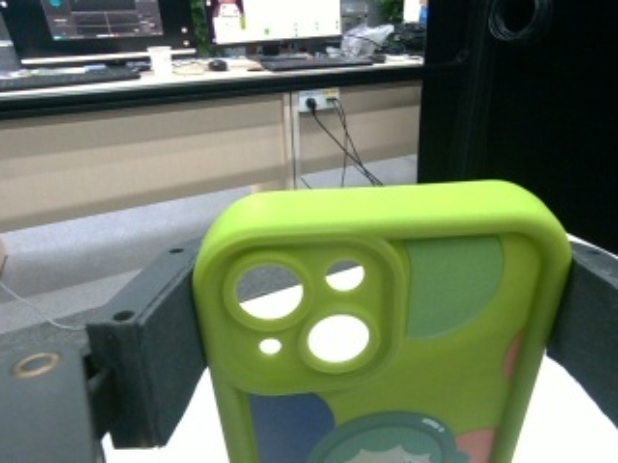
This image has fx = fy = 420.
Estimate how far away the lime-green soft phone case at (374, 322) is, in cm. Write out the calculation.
Physical size: about 7.5 cm
Edges: (199, 322), (551, 322)
Apparent size = 551 - 199 = 352 px
Distance from the camera = focal length * physical size / apparent size = 420 * 7.5 / 352 = 8.9 cm
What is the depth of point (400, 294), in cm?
8.4
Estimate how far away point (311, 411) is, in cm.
9.5
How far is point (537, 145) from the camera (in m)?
1.27
